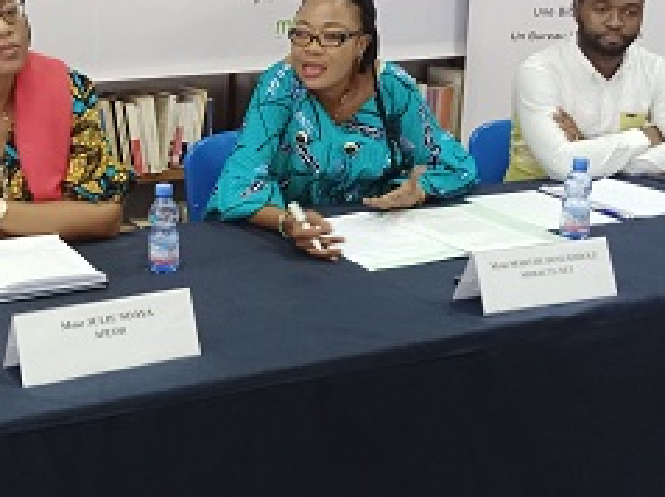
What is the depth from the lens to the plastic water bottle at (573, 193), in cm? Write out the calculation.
Edge pixels: (578, 157), (574, 239)
True span parallel to the image plane: about 17.1 cm
Apparent span = sqrt((578 - 574)^2 + (239 - 157)^2) = 82 px
Focal length: about 1060 px
Distance from the camera = focal length * true span / apparent span = 1060 * 17.1 / 82 = 221.0 cm
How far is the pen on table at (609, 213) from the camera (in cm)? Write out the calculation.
Edge pixels: (590, 204), (633, 217)
True span parallel to the image plane: about 10.4 cm
Apparent span = sqrt((633 - 590)^2 + (217 - 204)^2) = 45 px
Distance from the camera = focal length * true span / apparent span = 1060 * 10.4 / 45 = 245.0 cm
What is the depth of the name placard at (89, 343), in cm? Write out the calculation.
Edge pixels: (5, 353), (197, 322)
True span parallel to the image plane: about 29.0 cm
Apparent span = sqrt((197 - 5)^2 + (353 - 322)^2) = 194 px
Distance from the camera = focal length * true span / apparent span = 1060 * 29.0 / 194 = 158.5 cm
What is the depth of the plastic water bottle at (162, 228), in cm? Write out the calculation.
Edge pixels: (163, 183), (163, 273)
True span parallel to the image plane: about 17.2 cm
Apparent span = 273 - 183 = 90 px
Distance from the camera = focal length * true span / apparent span = 1060 * 17.2 / 90 = 202.6 cm
